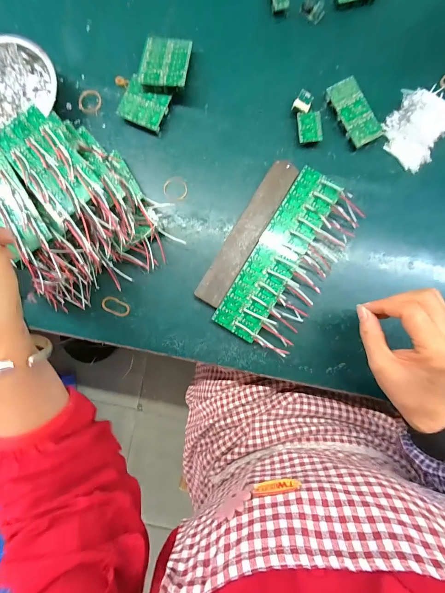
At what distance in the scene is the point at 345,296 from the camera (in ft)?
1.15

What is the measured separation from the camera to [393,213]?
1.171 feet

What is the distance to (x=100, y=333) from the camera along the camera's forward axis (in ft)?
1.16

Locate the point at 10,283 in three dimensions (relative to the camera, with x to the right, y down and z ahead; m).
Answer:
(-0.149, -0.009, 0.193)

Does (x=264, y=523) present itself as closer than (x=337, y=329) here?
Yes

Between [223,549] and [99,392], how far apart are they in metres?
0.97

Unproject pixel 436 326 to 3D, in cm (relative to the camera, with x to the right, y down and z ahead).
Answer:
(18.6, 2.6, 24.0)

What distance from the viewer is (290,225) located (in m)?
0.34

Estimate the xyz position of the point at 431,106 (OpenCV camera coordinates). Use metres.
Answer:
(0.263, -0.240, 0.346)

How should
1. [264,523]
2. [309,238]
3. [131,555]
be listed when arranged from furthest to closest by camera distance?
[309,238] → [131,555] → [264,523]

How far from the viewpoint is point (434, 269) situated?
35.1cm

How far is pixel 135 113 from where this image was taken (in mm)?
347

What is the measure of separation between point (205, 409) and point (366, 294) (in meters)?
0.29

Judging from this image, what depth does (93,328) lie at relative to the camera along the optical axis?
35.4 cm

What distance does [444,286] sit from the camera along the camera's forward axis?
1.151 ft

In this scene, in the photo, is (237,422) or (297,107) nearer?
(297,107)

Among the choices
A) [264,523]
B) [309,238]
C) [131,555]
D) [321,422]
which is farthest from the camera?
[321,422]

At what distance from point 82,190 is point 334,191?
288 mm

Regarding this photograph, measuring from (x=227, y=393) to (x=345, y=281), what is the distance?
0.24 m

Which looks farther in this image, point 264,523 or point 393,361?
point 393,361

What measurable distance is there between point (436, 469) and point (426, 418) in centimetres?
5.8

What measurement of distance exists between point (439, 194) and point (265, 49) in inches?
11.70

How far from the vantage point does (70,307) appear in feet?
1.14
